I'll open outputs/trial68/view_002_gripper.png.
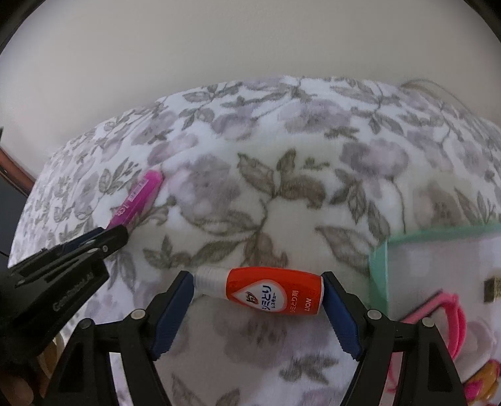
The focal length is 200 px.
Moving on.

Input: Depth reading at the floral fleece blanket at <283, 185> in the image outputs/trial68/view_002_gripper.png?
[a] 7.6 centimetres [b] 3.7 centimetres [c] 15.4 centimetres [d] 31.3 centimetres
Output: [c]
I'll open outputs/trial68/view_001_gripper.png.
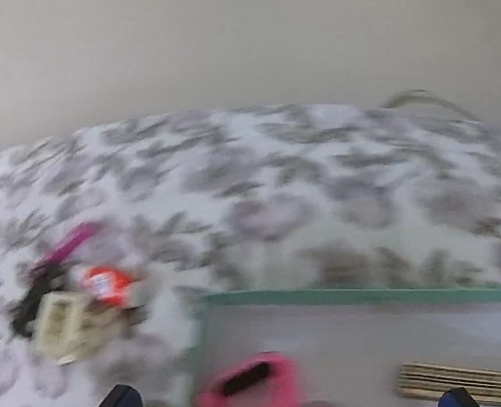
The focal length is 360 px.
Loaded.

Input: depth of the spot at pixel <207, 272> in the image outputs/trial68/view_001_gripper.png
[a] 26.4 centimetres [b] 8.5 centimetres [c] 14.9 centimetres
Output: [a]
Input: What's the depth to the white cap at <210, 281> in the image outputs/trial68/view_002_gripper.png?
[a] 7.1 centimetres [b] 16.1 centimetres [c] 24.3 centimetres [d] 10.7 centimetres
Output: [d]
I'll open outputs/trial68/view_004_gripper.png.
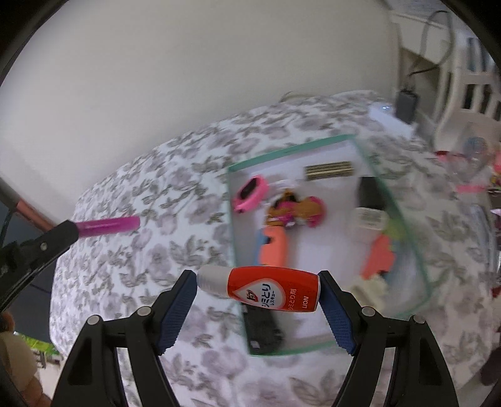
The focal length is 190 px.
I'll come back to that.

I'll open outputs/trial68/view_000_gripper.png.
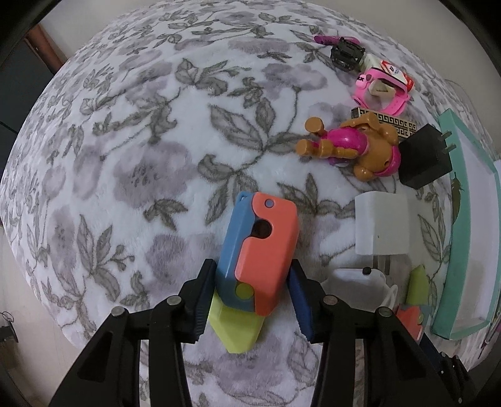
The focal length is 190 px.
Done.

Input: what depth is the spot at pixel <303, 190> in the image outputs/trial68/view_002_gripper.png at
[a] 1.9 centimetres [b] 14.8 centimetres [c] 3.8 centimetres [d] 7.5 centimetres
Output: [b]
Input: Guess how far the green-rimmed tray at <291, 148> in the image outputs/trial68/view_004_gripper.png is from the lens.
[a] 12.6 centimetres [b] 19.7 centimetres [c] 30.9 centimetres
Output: [c]
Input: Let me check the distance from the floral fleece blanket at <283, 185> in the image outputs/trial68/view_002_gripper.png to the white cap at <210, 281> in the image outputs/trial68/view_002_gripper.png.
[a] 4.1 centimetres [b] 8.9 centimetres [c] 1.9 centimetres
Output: [b]
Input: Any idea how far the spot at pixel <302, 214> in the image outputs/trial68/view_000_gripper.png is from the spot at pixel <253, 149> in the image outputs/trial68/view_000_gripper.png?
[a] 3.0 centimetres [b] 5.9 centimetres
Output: [b]
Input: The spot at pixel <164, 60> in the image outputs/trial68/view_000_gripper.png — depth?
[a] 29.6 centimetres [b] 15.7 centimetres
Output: [b]
